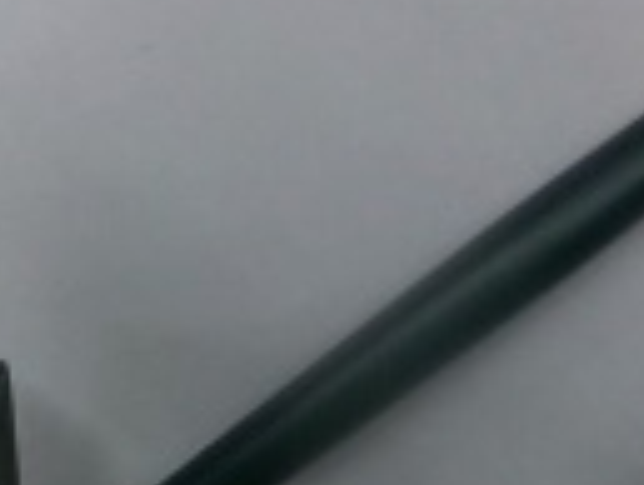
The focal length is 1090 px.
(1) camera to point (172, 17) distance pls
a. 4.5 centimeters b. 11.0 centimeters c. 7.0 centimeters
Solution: b
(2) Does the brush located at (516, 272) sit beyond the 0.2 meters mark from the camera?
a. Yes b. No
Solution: b
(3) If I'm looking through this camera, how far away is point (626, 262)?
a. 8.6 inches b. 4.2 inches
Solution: b
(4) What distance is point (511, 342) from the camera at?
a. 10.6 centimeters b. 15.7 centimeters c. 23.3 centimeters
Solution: a
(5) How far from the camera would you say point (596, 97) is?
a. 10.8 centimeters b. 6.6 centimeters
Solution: a
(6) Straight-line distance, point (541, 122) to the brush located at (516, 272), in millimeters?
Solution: 15 millimeters
